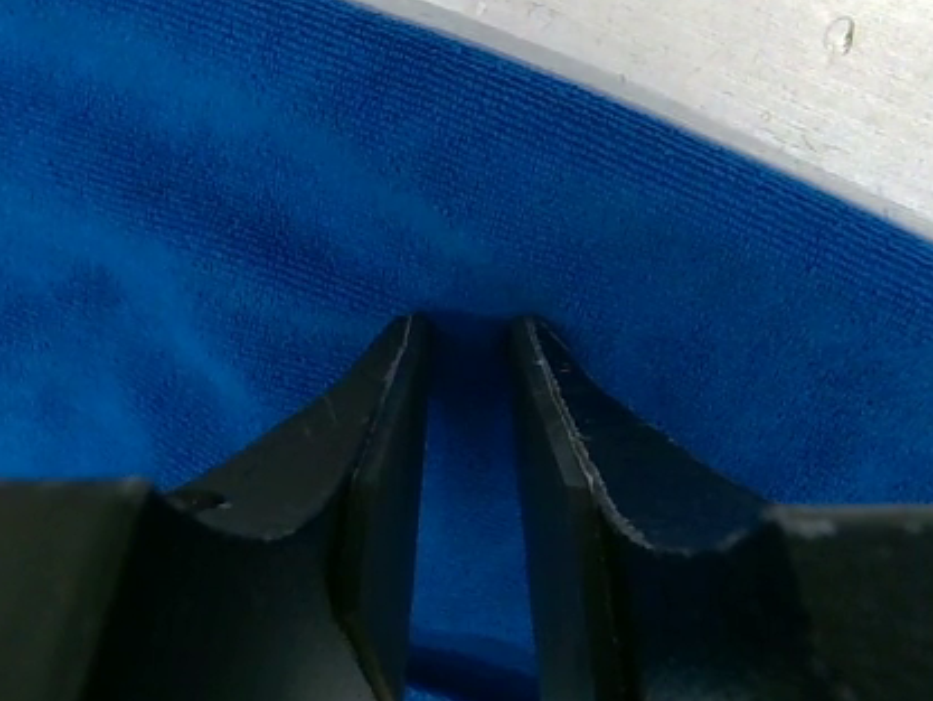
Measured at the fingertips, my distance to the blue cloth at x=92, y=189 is seventy-one millimetres.
